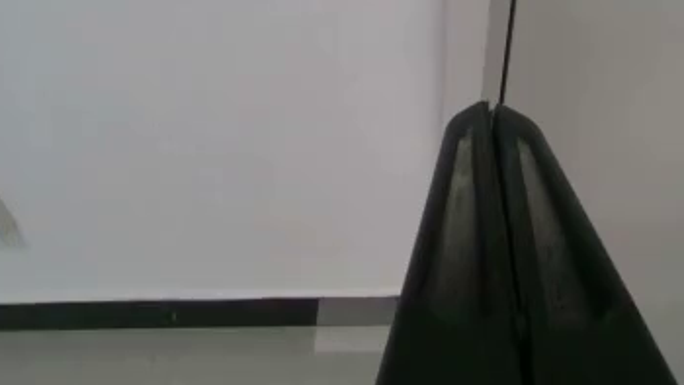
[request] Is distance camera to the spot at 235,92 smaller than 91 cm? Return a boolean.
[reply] True
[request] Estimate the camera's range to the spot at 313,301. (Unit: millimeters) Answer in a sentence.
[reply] The spot at 313,301 has a depth from the camera of 876 mm.
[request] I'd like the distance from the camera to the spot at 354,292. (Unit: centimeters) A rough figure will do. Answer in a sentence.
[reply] The camera is separated from the spot at 354,292 by 86 cm.
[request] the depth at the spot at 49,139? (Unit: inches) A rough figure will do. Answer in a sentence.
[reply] From where the picture was taken, the spot at 49,139 is about 27 in away.
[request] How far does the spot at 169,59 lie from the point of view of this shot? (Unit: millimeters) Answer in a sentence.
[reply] In camera coordinates, the spot at 169,59 has a depth of 609 mm.
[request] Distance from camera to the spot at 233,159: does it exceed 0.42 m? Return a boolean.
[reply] True
